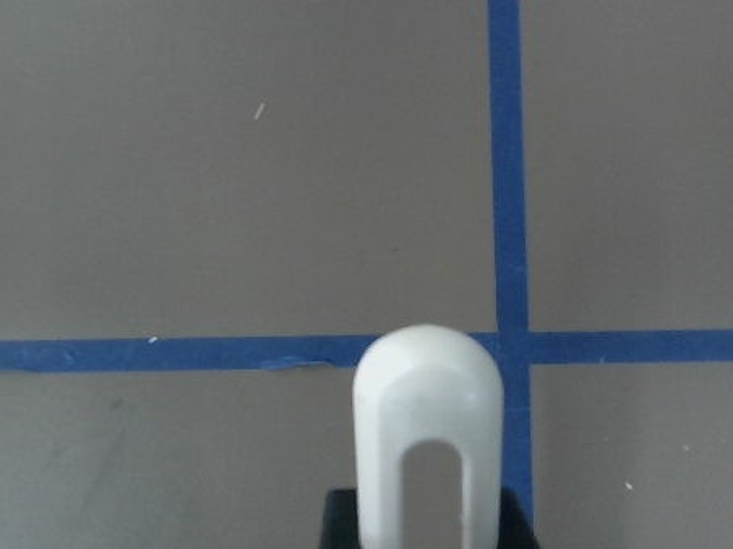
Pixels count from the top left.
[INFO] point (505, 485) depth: 22.4 centimeters
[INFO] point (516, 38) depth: 23.3 centimeters
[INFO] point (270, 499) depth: 22.9 centimeters
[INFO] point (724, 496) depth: 23.0 centimeters
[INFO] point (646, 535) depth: 22.9 centimeters
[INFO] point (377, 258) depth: 23.1 centimeters
